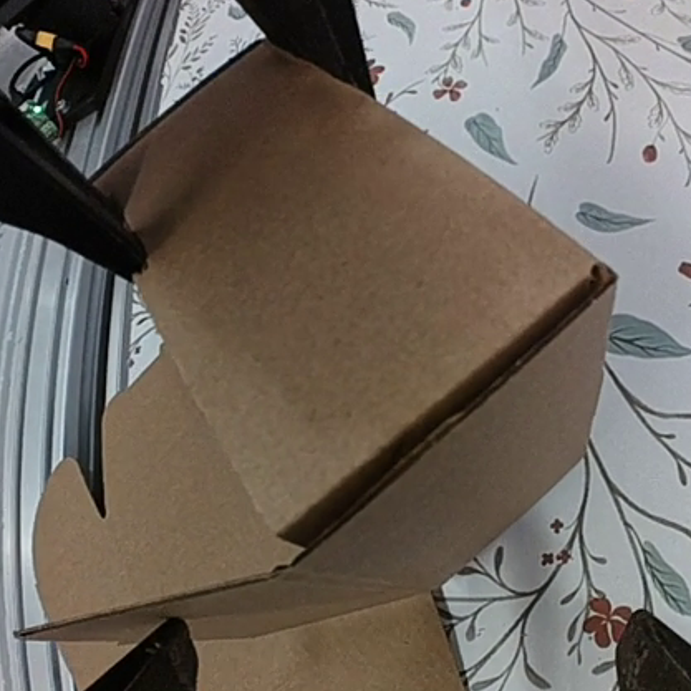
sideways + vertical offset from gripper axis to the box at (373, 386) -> left by 0.5 cm, up by 5.1 cm
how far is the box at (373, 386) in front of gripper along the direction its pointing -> 0.6 cm
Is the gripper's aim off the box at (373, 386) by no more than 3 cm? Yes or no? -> no
